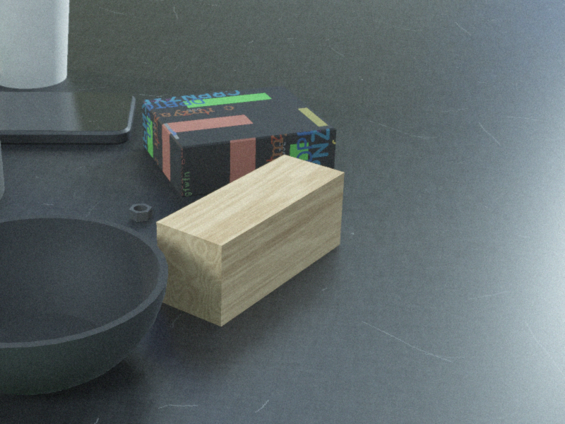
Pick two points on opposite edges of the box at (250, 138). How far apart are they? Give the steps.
Real size: about 10.6 cm
Endpoints: (147, 150), (336, 130)
Size in the image = sqrt((336 - 147)^2 + (150 - 130)^2) = 190 px
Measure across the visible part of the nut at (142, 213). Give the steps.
Real size: about 1.0 cm
Endpoints: (129, 213), (151, 213)
Size in the image = 151 - 129 = 22 px
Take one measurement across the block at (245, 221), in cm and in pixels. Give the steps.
Real size: about 4.9 cm
Endpoints: (226, 185), (279, 286)
Size in the image = sqrt((279 - 226)^2 + (286 - 185)^2) = 114 px
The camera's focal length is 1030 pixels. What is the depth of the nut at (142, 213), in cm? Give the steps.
Depth = focal length * real size / size in the image = 1030 * 1.0 / 22 = 46.8 cm
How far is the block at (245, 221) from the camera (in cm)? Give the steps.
Depth = focal length * real size / size in the image = 1030 * 4.9 / 114 = 44.3 cm
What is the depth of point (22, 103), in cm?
61.1
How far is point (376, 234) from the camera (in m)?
0.49
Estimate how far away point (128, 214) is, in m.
0.50
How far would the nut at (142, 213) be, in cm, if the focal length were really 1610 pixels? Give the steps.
Depth = focal length * real size / size in the image = 1610 * 1.0 / 22 = 73.2 cm
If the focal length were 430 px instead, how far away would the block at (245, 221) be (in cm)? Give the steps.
Depth = focal length * real size / size in the image = 430 * 4.9 / 114 = 18.5 cm
